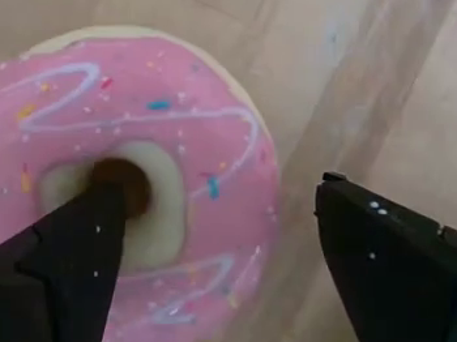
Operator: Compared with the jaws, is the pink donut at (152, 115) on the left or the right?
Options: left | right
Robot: left
